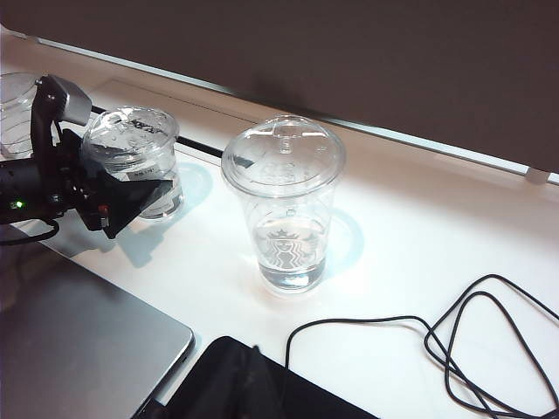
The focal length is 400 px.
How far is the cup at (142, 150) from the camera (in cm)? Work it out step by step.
Physical span ≈ 12.4 cm
Opposite edges: (109, 111), (183, 197)
Apparent span = √((183 - 109)² + (197 - 111)²) = 113 px
Depth = focal length × physical span / apparent span = 400 × 12.4 / 113 = 43.9 cm
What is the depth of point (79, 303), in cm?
36.7
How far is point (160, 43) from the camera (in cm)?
65.2
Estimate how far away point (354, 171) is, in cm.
50.5
